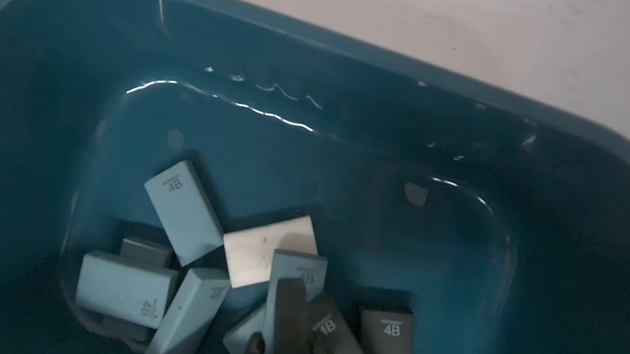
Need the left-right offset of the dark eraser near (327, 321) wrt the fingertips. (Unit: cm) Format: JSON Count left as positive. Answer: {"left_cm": -1.8}
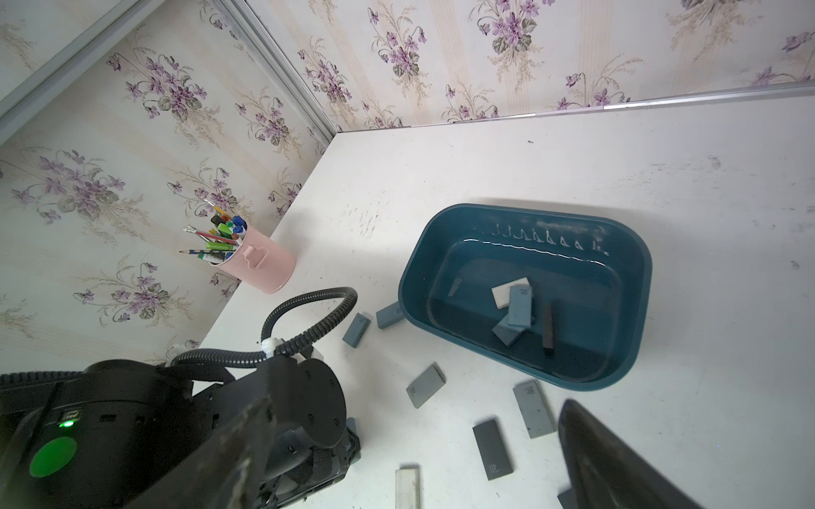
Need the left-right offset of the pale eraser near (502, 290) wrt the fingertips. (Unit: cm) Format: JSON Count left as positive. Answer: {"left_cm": -11.3}
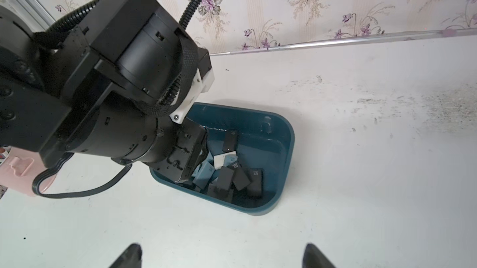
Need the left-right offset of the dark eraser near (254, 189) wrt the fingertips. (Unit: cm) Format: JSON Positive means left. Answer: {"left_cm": -6.0}
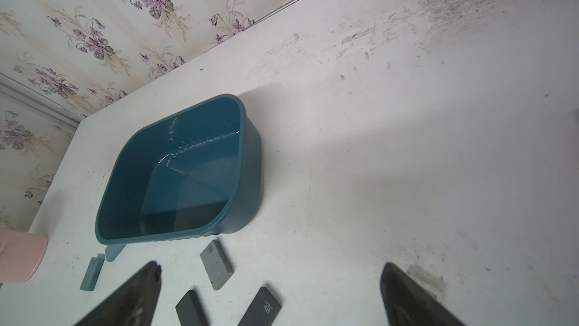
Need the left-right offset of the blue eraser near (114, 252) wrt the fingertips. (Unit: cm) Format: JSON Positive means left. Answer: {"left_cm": 24.6}
